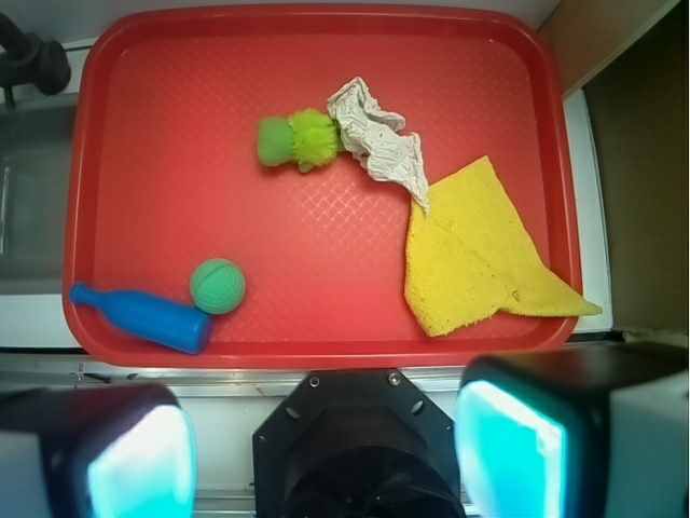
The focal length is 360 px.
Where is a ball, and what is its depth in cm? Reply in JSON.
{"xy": [219, 287], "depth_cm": 24.9}
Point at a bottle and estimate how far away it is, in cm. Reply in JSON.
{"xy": [143, 315], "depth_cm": 24.8}
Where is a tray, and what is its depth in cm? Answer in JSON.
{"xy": [323, 352], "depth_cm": 27.3}
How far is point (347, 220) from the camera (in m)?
0.292
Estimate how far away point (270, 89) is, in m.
0.298
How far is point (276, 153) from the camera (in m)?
0.264
